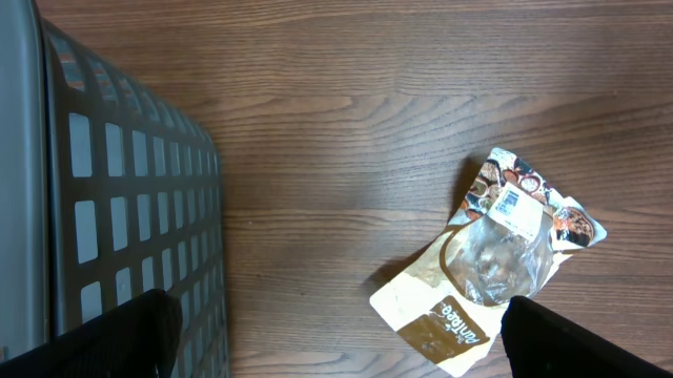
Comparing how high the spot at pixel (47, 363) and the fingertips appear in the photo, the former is lower.
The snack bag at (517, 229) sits 0.287 m from the gripper's fingertips.
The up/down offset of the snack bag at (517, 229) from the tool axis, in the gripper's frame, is 0.104 m down.
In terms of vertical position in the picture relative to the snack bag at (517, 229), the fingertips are further down.
